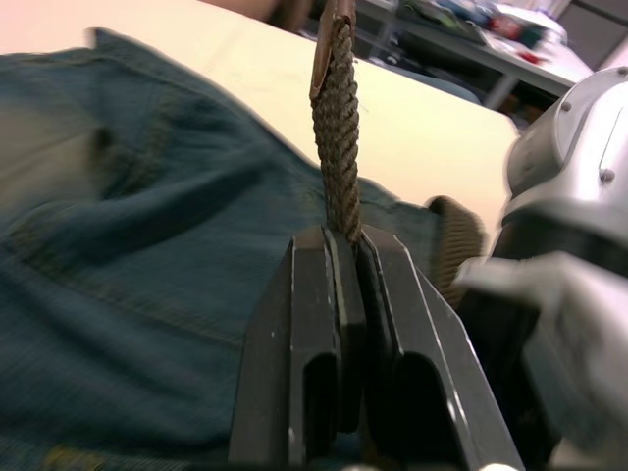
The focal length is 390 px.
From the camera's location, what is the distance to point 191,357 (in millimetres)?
172

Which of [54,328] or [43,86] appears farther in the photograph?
[43,86]

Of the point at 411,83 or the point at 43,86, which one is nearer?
the point at 43,86

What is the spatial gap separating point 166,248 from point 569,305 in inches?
7.42

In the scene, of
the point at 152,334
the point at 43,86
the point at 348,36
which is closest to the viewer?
the point at 348,36

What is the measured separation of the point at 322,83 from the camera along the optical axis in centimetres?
8.8

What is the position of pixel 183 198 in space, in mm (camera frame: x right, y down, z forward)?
(-76, -21, 231)

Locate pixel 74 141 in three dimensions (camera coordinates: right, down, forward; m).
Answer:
(-0.152, -0.058, 0.245)

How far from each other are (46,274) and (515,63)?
3.770ft

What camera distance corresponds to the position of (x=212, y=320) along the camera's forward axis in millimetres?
190

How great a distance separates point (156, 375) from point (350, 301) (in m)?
0.13

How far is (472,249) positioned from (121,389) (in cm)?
21.5

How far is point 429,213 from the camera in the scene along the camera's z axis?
11.24 inches

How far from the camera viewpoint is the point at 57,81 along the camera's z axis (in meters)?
0.28

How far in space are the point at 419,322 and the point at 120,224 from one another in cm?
18.8

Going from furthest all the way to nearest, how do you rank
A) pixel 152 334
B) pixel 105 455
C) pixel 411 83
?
pixel 411 83, pixel 152 334, pixel 105 455

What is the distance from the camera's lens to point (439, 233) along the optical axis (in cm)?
26.9

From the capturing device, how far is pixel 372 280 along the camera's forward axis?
69mm

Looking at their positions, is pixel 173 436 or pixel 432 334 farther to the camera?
pixel 173 436

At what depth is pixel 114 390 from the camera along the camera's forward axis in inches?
6.01

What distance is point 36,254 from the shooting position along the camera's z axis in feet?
0.60

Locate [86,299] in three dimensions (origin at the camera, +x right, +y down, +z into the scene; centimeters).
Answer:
(-10.3, 3.1, 17.6)

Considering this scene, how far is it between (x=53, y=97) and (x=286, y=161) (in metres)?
0.17
